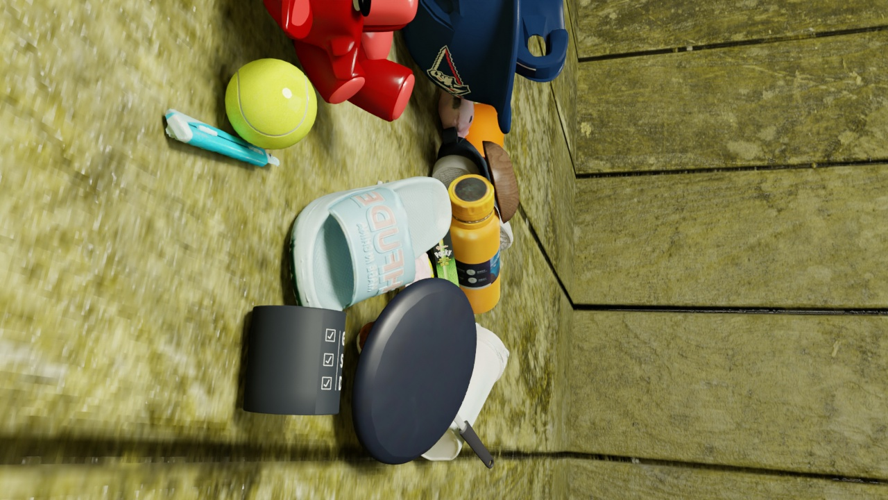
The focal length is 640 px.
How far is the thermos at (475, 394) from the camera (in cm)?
87.8
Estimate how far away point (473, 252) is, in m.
0.870
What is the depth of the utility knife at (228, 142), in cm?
46.3
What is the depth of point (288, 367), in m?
0.470
